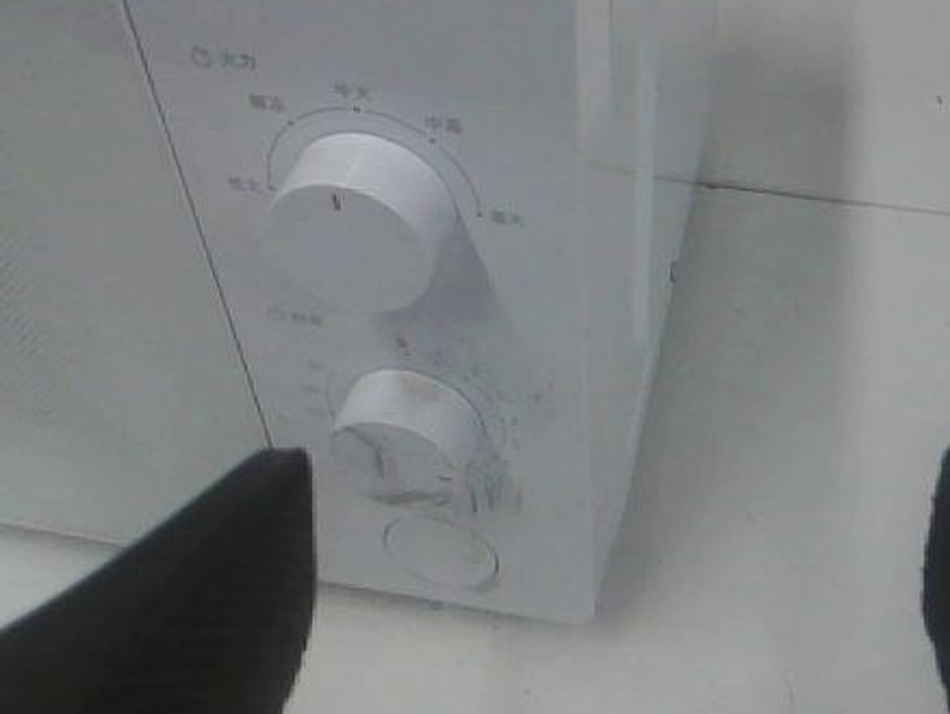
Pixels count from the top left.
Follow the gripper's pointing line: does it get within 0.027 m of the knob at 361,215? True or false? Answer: false
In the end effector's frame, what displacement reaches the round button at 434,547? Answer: 0.054 m left, 0.131 m down, 0.174 m forward
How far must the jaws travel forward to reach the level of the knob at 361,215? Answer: 0.109 m
